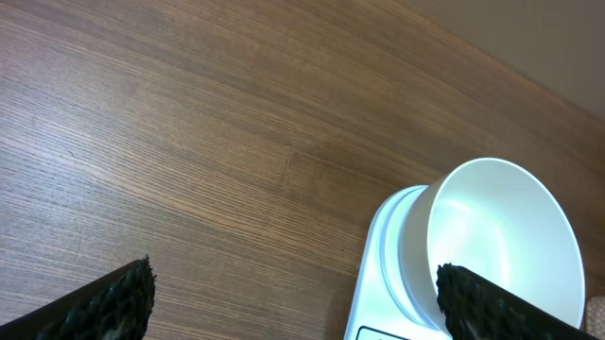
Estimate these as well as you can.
relative position of the scale at pixel <385, 316> wrt fingertips in gripper coords
Report lengths in centimetres.
Answer: Right by 7.7 centimetres / down by 17.5 centimetres / forward by 12.5 centimetres
How far does the bowl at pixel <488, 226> sit to either side of the jaws, in centimetres?
Answer: Right by 19.7 centimetres
What's the approach-axis offset to the bowl from the fingertips, in centimetres?
Answer: 19.4 centimetres
